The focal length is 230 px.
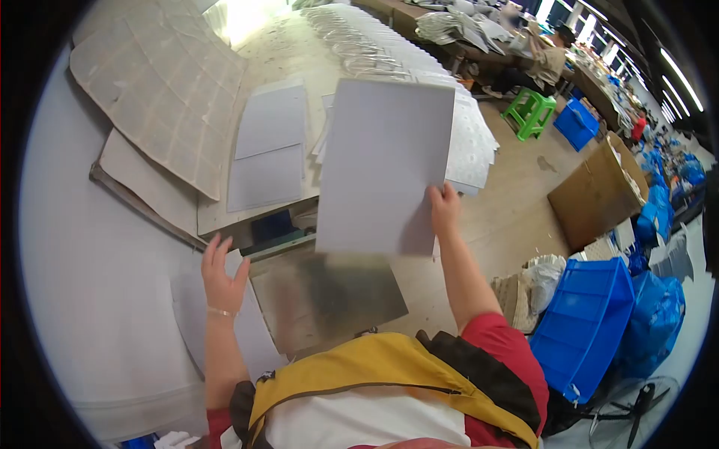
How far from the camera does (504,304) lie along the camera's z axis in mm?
1155

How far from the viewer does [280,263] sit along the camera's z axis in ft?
1.783

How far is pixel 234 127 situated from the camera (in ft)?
2.651

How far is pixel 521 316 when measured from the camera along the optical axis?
0.961 metres

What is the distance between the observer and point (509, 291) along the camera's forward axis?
1.122 metres

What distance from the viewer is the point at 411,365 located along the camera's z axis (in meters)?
0.233

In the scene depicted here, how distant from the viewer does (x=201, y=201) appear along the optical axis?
0.655 metres

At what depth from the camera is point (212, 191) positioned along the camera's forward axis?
0.634 meters

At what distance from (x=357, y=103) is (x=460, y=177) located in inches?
17.69

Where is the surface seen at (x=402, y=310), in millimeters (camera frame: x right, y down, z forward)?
(76, 216, 519)

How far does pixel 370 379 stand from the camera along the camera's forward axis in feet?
0.751

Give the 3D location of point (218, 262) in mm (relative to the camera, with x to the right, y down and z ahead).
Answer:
(-255, 71, 322)

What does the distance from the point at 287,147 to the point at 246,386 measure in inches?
27.82

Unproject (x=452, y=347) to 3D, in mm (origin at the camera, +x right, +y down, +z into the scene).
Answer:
(99, 153, 234)
